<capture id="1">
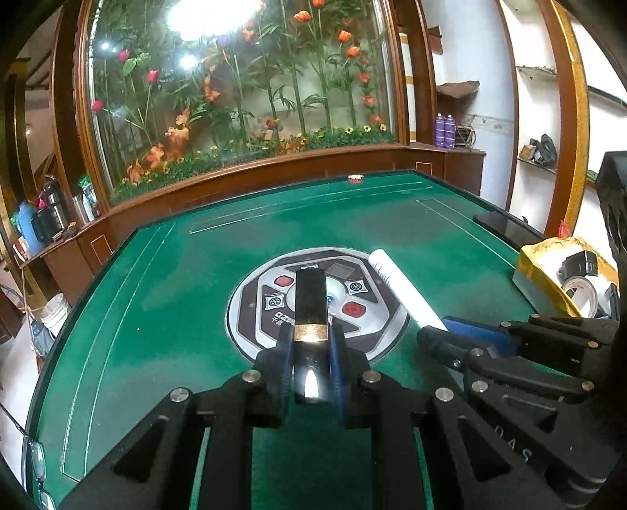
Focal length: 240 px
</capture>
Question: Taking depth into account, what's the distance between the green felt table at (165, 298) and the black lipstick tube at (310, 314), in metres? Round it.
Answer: approx. 0.25 m

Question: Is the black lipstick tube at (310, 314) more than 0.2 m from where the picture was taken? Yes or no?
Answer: no

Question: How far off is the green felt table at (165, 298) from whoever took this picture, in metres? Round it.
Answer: approx. 0.27 m

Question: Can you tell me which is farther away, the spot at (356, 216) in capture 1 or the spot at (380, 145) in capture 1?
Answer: the spot at (380, 145) in capture 1

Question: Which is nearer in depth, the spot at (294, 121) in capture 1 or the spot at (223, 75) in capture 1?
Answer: the spot at (223, 75) in capture 1

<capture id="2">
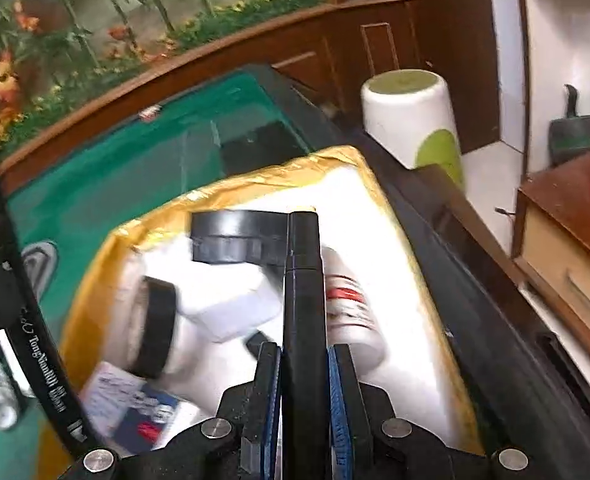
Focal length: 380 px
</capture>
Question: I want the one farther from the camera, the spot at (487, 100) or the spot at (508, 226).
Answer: the spot at (487, 100)

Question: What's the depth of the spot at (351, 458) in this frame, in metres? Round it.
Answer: approx. 0.07 m

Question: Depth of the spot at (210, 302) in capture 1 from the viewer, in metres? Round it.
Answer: approx. 0.26 m

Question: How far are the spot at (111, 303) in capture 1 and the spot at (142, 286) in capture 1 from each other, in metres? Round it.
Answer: approx. 0.06 m

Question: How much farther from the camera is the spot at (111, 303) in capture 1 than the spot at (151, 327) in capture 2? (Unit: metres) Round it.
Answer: 0.09 m

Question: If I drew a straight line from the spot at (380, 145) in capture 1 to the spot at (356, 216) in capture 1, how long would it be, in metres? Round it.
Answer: approx. 1.05 m

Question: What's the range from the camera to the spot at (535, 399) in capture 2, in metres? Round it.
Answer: approx. 0.14 m

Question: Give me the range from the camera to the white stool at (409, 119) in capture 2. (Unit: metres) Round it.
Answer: approx. 1.05 m

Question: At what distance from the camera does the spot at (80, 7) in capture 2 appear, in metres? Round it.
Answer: approx. 1.02 m

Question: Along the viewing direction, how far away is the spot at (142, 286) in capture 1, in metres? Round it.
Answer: approx. 0.30 m

